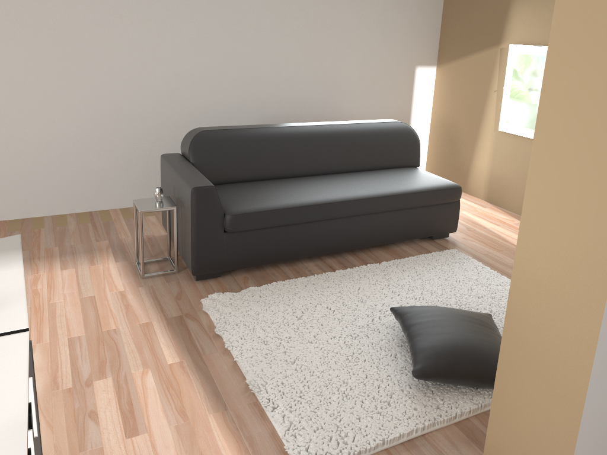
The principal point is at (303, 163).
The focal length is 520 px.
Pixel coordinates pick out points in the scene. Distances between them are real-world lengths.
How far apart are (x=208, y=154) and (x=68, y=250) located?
121 centimetres

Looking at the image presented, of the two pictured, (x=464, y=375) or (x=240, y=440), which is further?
(x=464, y=375)

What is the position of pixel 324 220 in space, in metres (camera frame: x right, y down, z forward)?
(0.15, 0.41, 3.67)

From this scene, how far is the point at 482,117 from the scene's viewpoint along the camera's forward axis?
525 centimetres

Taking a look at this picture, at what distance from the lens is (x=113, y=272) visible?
11.3ft

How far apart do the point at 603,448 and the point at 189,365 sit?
1.83 meters

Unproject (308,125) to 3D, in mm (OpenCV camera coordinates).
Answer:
(42, -306, 4305)

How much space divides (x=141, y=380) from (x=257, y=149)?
198cm

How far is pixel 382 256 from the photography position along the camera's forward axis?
12.7 ft

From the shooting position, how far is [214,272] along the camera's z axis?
3.38 metres

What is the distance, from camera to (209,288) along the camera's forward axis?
3300 mm

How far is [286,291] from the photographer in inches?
127

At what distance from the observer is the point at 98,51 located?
424 centimetres

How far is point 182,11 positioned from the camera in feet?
14.6

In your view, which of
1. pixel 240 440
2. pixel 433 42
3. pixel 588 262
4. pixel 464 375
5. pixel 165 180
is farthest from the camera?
pixel 433 42

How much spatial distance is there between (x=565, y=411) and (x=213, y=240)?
7.83ft

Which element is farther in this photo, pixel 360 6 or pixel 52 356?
pixel 360 6

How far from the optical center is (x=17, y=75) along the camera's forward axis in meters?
4.02

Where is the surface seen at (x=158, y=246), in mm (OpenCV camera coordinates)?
(-1079, 619, 3884)

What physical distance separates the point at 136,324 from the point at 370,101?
3482 millimetres

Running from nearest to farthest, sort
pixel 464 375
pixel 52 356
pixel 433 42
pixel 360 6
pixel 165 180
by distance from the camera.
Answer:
pixel 464 375 → pixel 52 356 → pixel 165 180 → pixel 360 6 → pixel 433 42

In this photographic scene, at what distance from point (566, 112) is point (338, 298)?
88.0 inches

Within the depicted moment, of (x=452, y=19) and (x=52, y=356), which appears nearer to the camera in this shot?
(x=52, y=356)
